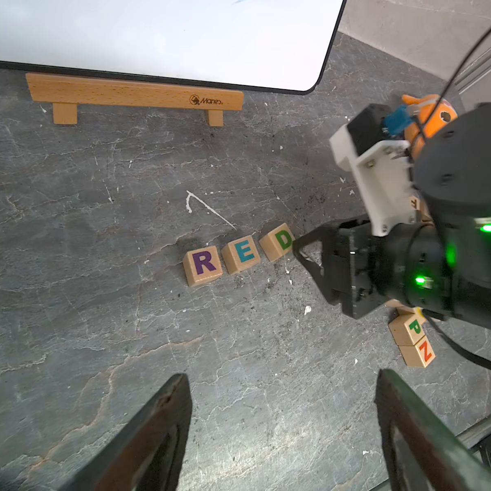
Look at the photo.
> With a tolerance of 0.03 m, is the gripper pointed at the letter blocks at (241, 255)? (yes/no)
No.
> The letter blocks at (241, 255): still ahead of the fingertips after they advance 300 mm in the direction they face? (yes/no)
No.
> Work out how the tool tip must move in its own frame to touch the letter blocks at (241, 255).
0.043 m to the left / 0.059 m down / 0.187 m forward.
